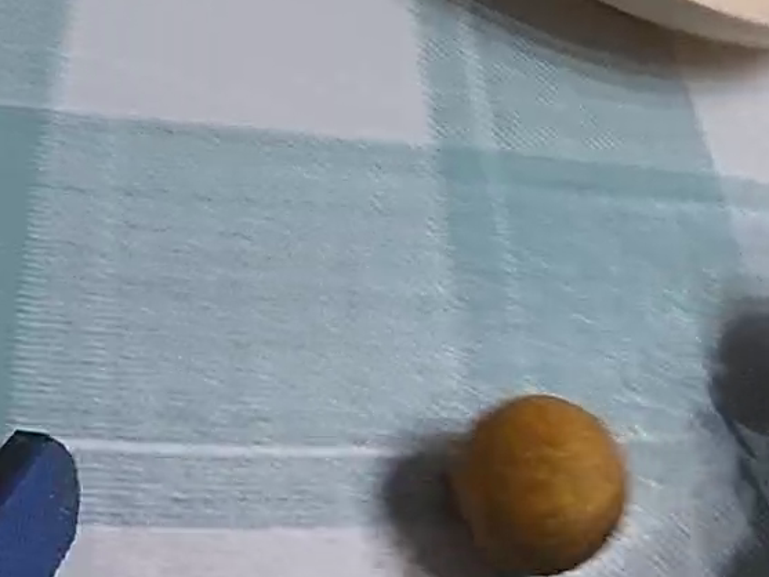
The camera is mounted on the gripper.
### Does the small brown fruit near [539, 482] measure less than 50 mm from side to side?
Yes.

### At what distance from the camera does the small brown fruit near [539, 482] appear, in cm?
Estimated at 14.5 cm.

